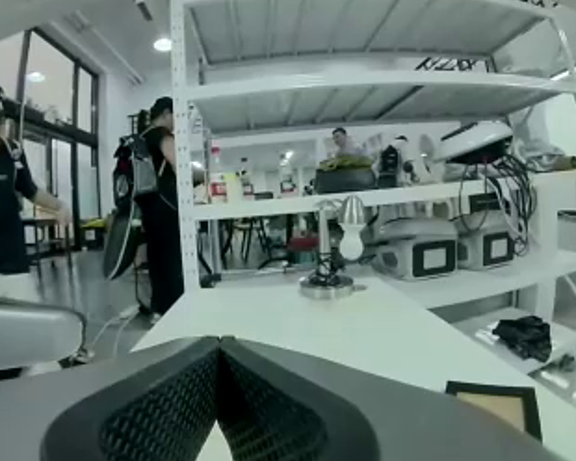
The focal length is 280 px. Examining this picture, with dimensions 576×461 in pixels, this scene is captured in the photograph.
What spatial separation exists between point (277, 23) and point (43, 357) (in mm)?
1398

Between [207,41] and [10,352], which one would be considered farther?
[207,41]

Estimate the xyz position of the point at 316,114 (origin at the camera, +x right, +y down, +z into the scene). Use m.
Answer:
(0.154, -0.556, 1.303)

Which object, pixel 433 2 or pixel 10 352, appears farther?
pixel 433 2

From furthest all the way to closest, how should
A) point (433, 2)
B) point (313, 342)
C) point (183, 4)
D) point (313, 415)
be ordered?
1. point (433, 2)
2. point (183, 4)
3. point (313, 342)
4. point (313, 415)

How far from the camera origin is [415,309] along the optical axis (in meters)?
0.62

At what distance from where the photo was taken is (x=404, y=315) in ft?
1.98

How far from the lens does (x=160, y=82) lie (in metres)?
5.19

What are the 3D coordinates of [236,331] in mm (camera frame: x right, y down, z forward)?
(-99, 210, 562)

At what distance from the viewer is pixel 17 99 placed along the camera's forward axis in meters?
2.79

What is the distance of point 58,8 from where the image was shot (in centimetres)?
120.0

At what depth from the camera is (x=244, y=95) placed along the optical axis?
86.6 centimetres

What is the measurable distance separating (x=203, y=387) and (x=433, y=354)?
1.497 feet

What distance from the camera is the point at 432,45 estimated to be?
1.41 m

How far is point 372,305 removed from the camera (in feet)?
2.21

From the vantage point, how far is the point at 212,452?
0.26 meters

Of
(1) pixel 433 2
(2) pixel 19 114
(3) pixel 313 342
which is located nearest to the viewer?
(3) pixel 313 342

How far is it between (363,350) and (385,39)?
1541mm

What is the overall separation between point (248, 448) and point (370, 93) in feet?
4.04

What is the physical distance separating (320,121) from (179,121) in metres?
0.85

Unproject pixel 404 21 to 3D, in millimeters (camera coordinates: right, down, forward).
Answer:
(616, -979, 1145)

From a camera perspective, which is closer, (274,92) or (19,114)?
(274,92)

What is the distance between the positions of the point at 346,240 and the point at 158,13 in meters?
5.29
